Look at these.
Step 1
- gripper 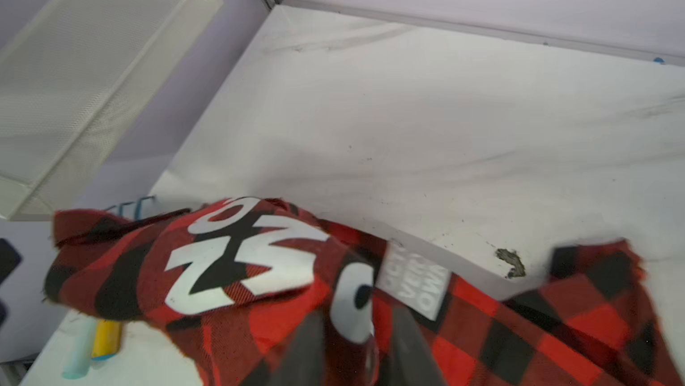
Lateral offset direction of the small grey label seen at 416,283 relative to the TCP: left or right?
right
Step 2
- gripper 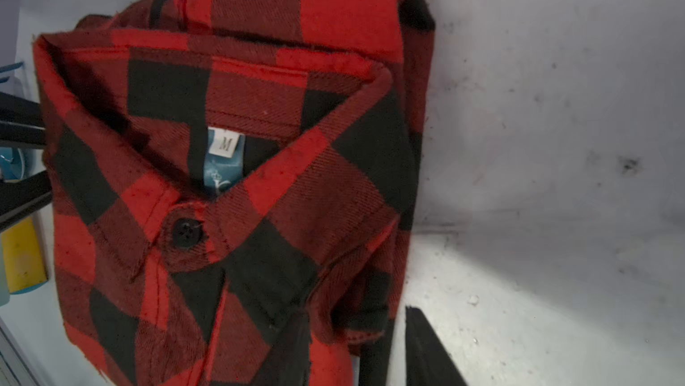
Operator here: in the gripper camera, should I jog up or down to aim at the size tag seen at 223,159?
up
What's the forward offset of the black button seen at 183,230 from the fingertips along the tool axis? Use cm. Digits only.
4.5
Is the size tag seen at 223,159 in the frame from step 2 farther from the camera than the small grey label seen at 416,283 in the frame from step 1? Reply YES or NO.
NO
